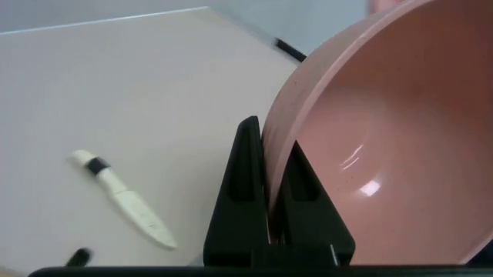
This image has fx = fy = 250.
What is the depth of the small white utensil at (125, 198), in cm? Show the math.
Real span ≈ 3.0 cm
Endpoints: (117, 207), (133, 191)
Span in the image = sqrt((133 - 117)^2 + (207 - 191)^2) = 23 px
Distance from the camera = focal length * real span / span in the image = 250 * 3.0 / 23 = 32.6 cm
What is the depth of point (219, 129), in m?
0.506
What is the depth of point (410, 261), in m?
0.146
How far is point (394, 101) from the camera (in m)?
0.150
